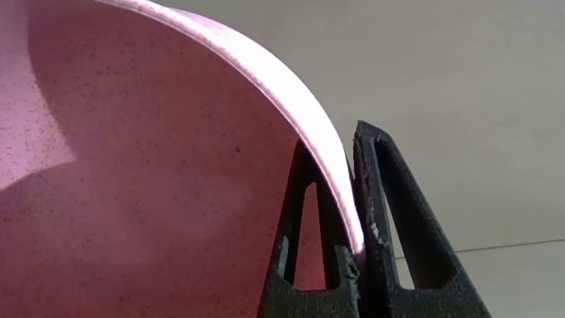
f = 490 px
Compute the depth of the surface at (123, 254) in camera coordinates. Report lengths in m. Answer: 0.18m
Are the camera and the surface at (150, 284) separated by more than 0.3m? (Y/N) Answer: N
The surface at (134, 245) is how far from the camera, in m? Answer: 0.18m
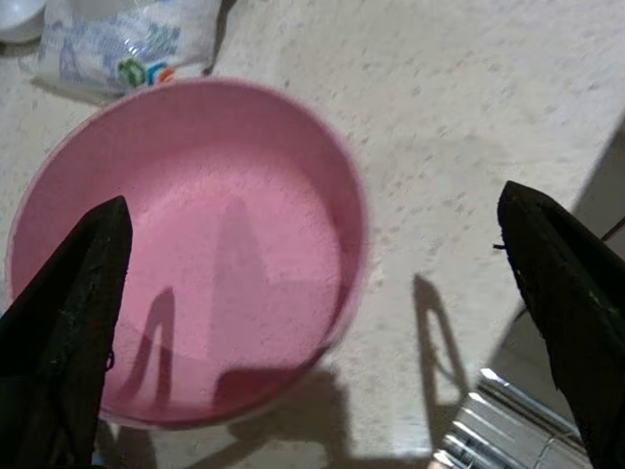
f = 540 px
Compute the depth of the surface at (599, 344) in camera coordinates. Report lengths in m. Answer: 0.09m
Are the camera and the surface at (130, 179) separated by more than 0.15m? (Y/N) Answer: Y
The surface at (312, 217) is how far from the camera, in m? Answer: 0.23m
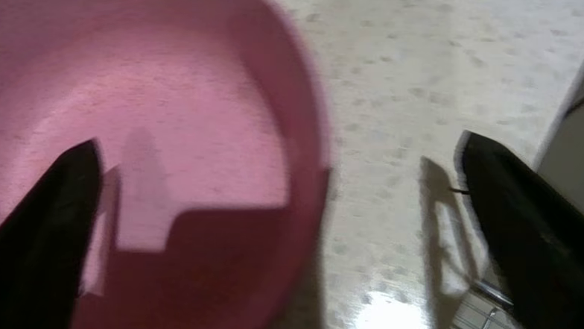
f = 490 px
Compute the depth of the bowl at (161, 118) in camera coordinates. Report lengths in m. Answer: 0.17m
Are the camera and the surface at (147, 218) separated by more than 0.2m? (Y/N) Answer: N
The surface at (129, 236) is how far from the camera, in m? Answer: 0.16m
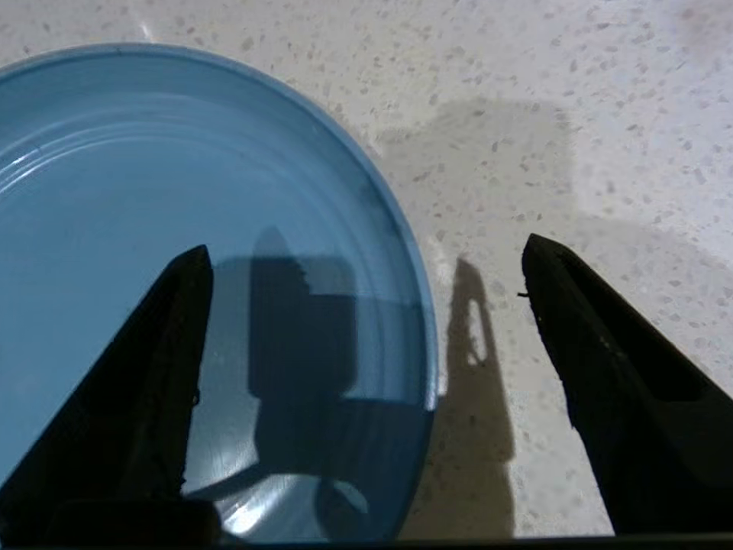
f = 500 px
Compute the depth of the light-blue plate at (36, 251) in camera coordinates. Report lengths in m. Answer: 0.18m
Are the camera and the surface at (67, 70) separated by more than 0.095m? (Y/N) Answer: Y
The surface at (110, 197) is how far from the camera, in m? Answer: 0.18m
